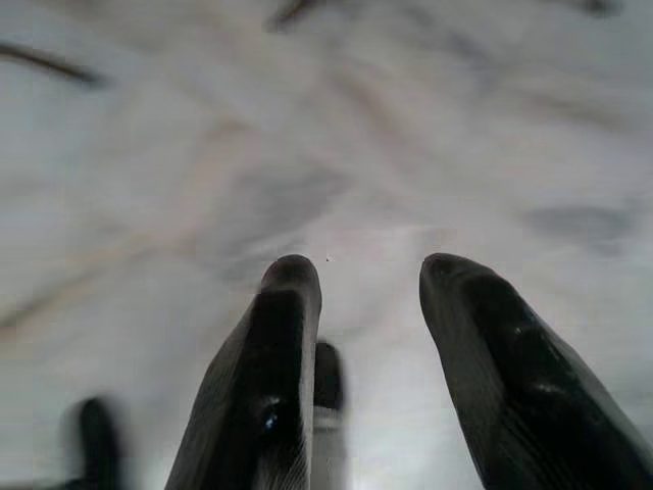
Is the separation between pixel <112, 126> and the camera under 200 cm?
Answer:
yes
Give me the depth of pixel <511, 217>.
Answer:
~77.1 cm
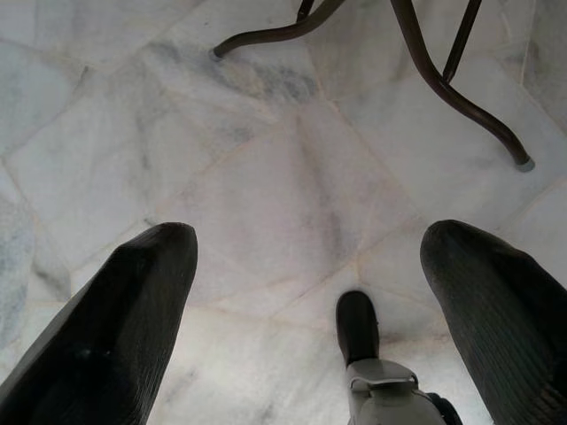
Is the separation between pixel <18, 226> and the camera under 32 cm?
Answer:
no
Give me the depth of pixel <280, 231>.
Answer:
~69.7 cm
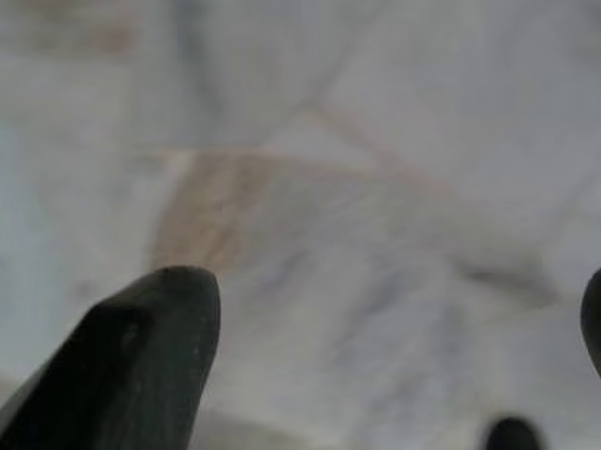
Is the separation between pixel <152, 156> and the camera under 37 cm?
Answer:
no
Give me the depth of pixel <22, 113>.
Answer:
~87.2 cm
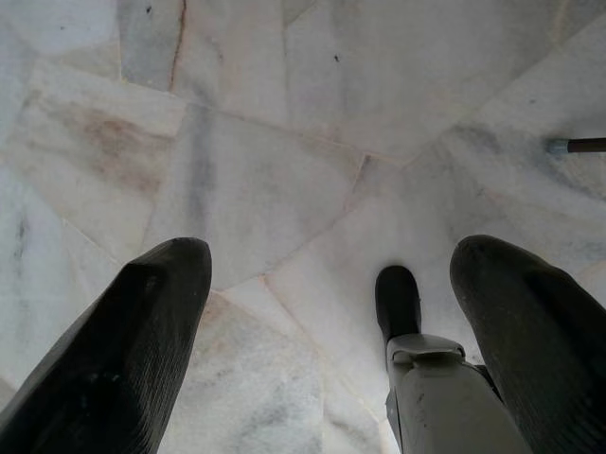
Is the separation between pixel <185, 411> and the camera under 200 cm?
Answer:
yes
Give me the depth of pixel <494, 111>.
Answer:
~66.4 cm
